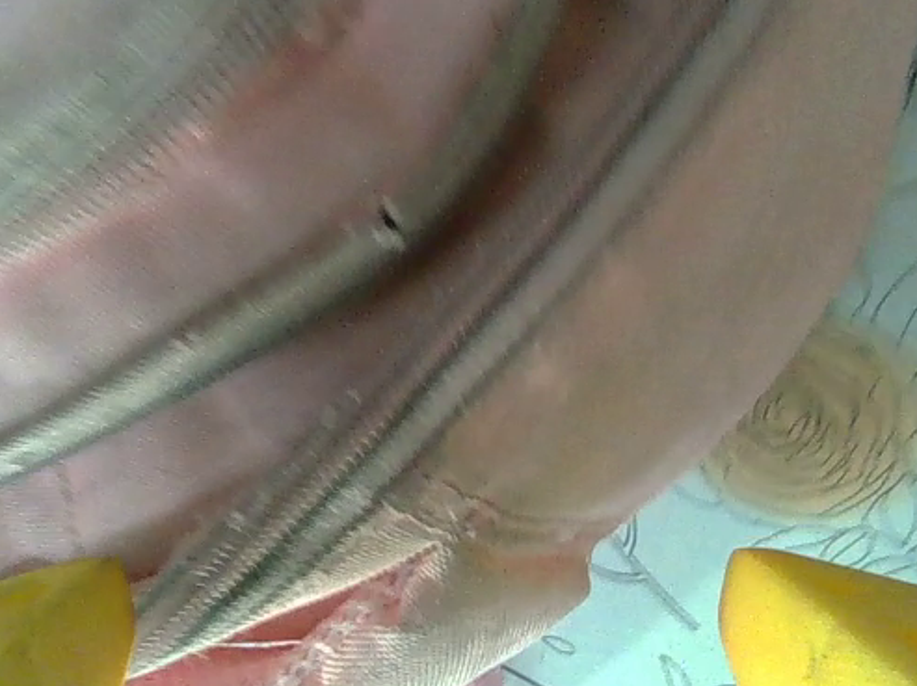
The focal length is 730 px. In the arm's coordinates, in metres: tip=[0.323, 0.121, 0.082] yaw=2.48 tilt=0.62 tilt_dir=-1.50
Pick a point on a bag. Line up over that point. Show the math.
Bag: at (311, 240)
Spot straight below the gripper: (453, 571)
Gap right in the picture ≈ -0.018 m
Gap up in the picture ≈ 0.047 m
Picture right, in the arm's axes = (cos(yaw), sin(yaw)) = (cos(2.48), sin(2.48)) = (-0.789, 0.614)
Picture up, in the arm's axes = (-sin(yaw), cos(yaw)) = (-0.614, -0.789)
Move = gap right × picture right + gap up × picture up = -0.018 × (-0.789, 0.614) + 0.047 × (-0.614, -0.789) = (-0.015, -0.048) m
Goal = tip + move = (0.323, 0.121) + (-0.015, -0.048) = (0.308, 0.073) m
Distance to move = √((-0.015)² + (-0.048)²) = 0.050 m
Already lined up (within 0.02 m)? 0.050 ≥ 0.02, so no
